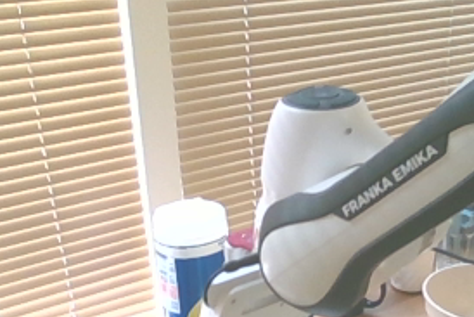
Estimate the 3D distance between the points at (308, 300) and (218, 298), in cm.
15.6
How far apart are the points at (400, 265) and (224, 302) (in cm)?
18.4
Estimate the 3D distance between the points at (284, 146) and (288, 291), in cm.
13.7
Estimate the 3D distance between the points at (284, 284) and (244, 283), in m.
0.135
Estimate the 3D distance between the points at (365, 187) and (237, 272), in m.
0.227
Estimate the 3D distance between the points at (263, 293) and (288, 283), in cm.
16.0
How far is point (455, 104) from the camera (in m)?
0.419
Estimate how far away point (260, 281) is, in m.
0.672
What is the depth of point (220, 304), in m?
0.663
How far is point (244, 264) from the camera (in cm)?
66.5
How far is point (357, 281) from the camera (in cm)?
50.0
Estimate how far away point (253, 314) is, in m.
0.694
